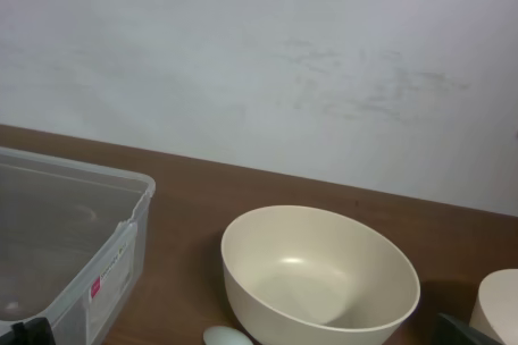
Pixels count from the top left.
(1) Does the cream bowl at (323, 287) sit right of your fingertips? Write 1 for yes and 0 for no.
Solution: 1
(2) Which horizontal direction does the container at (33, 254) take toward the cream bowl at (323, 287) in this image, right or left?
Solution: right
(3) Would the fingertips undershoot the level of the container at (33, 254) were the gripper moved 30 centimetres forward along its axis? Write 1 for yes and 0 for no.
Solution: 0
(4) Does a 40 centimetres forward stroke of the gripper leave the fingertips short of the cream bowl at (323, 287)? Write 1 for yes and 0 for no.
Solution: 0
